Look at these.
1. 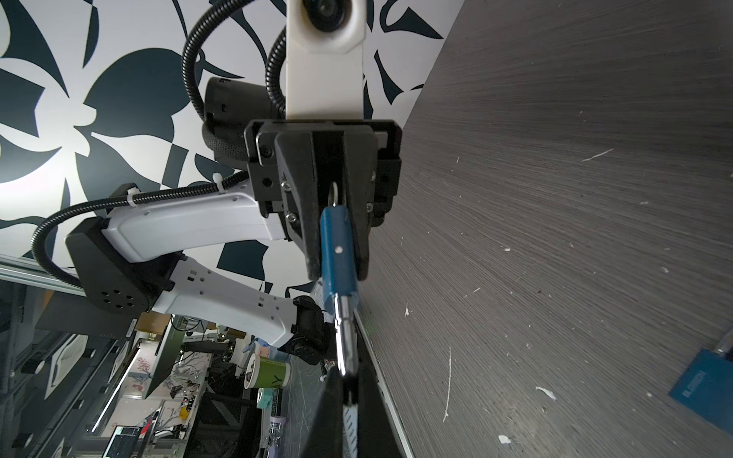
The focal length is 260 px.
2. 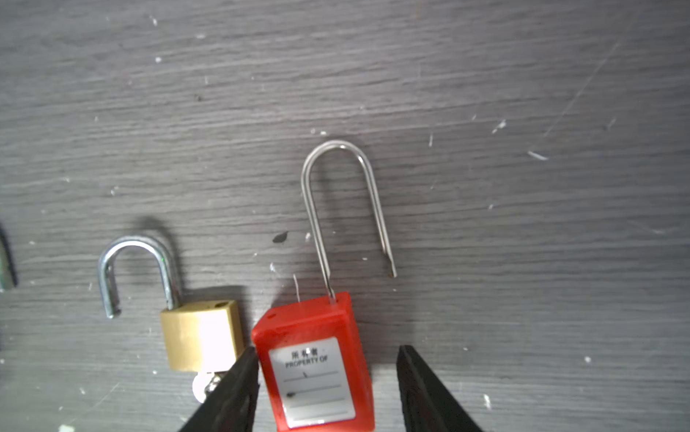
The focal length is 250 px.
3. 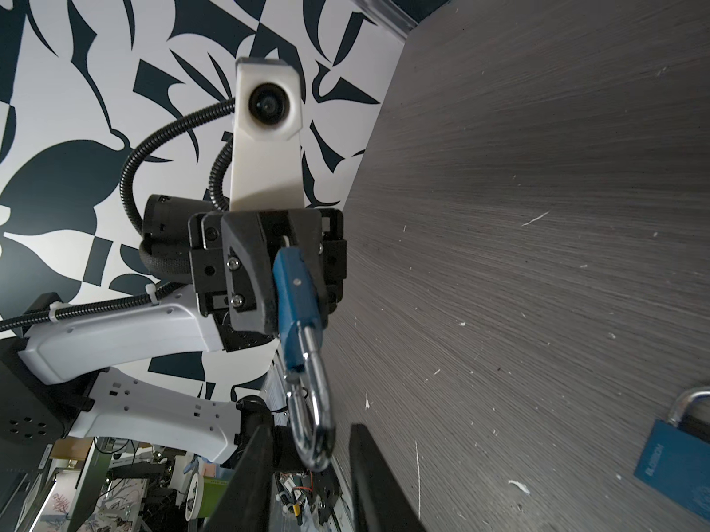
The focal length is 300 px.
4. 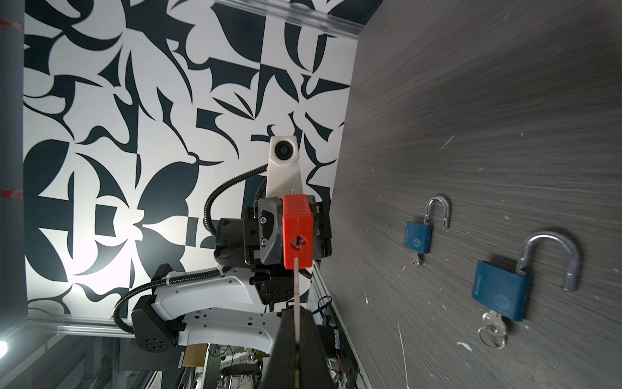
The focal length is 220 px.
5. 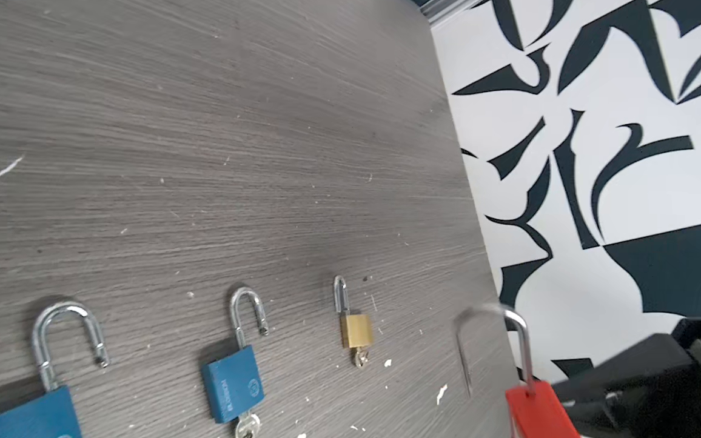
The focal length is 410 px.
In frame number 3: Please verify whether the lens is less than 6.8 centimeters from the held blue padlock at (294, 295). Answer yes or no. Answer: no
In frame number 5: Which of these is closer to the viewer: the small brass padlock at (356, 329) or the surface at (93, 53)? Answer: the surface at (93, 53)
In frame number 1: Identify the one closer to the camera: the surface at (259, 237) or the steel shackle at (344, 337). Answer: the steel shackle at (344, 337)
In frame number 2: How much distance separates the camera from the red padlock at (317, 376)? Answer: 8.9 centimeters
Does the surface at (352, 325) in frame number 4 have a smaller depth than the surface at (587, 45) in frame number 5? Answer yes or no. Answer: yes
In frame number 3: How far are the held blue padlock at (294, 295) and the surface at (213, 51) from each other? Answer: 66.5 centimeters
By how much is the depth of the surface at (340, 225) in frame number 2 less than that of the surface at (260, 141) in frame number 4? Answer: 62.8 centimeters
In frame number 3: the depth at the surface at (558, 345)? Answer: 26.2 centimeters
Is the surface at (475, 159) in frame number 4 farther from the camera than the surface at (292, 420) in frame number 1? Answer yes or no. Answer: no
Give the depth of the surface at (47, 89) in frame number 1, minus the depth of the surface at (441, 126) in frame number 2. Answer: 39.0 centimeters
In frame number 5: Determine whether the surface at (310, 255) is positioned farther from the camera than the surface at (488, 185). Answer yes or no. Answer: no
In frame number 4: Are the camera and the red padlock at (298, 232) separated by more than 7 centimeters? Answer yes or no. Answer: yes
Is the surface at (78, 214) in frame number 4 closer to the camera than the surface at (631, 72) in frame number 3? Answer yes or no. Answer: no
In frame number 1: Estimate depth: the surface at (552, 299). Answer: 24.4 centimeters
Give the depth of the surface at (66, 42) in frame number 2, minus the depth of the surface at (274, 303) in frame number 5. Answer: -20.2 centimeters
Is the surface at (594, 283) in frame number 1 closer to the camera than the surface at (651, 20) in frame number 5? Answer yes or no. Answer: yes
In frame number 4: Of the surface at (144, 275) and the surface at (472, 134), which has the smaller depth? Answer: the surface at (472, 134)
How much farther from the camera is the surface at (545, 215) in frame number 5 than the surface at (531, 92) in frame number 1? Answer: 40.7 centimeters
